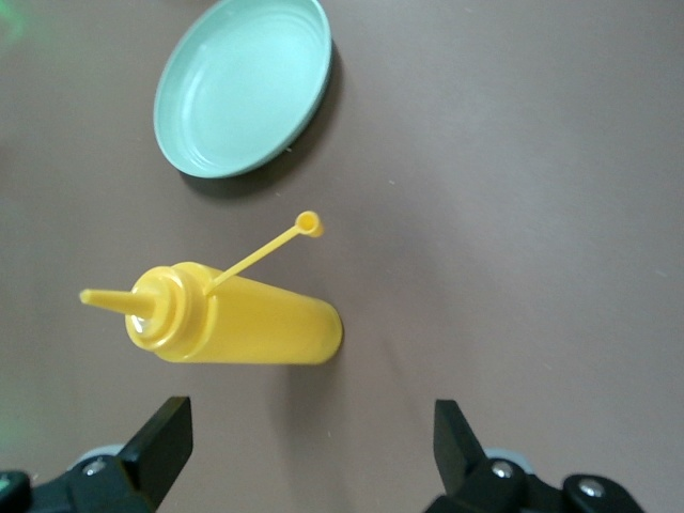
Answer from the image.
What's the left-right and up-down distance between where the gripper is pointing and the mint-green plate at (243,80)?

Left 8.6 cm, up 20.4 cm

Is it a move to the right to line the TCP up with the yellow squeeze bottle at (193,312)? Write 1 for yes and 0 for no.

0

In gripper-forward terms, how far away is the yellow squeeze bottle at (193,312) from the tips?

1.9 cm

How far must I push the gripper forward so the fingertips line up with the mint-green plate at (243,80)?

26.4 cm

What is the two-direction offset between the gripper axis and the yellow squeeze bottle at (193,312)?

Left 5.4 cm, up 3.4 cm

